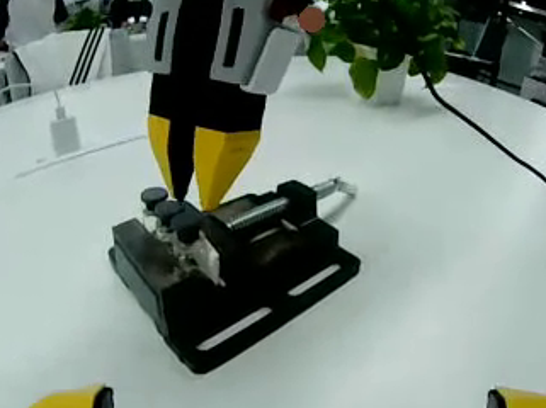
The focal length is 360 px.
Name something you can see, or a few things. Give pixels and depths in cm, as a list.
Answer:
- small white adapter [63, 126]: 42.8 cm
- vise [233, 262]: 21.1 cm

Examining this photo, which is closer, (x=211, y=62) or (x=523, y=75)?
(x=211, y=62)

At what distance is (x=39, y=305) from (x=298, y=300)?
7.44 inches

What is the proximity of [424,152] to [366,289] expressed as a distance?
0.35 m

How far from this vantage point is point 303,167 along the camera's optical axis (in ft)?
1.42

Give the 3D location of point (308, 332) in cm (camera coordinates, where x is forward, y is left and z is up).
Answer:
(21.5, -2.2, -8.0)

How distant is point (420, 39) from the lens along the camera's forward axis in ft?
2.16

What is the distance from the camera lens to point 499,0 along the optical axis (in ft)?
5.74

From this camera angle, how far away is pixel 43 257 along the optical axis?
0.26 metres

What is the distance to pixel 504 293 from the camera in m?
0.25

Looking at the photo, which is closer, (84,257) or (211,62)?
(211,62)

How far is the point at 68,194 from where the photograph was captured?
355 millimetres

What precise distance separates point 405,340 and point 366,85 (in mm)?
622

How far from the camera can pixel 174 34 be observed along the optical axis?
0.16 meters

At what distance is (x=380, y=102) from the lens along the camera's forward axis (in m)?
0.76

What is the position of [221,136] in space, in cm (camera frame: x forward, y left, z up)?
(15.7, 2.3, 3.0)

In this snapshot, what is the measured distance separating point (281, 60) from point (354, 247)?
0.19 m

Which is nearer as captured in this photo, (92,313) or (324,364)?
(324,364)
